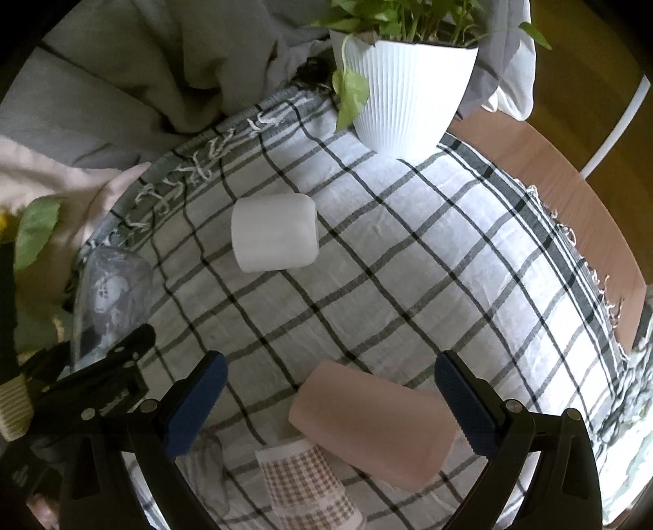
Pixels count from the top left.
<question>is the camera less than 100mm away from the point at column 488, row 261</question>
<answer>No</answer>
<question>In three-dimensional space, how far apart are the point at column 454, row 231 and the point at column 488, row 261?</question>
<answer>46mm</answer>
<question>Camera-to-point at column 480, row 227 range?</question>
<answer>226mm</answer>
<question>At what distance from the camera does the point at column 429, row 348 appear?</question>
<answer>202mm</answer>
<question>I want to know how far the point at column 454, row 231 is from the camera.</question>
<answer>229mm</answer>
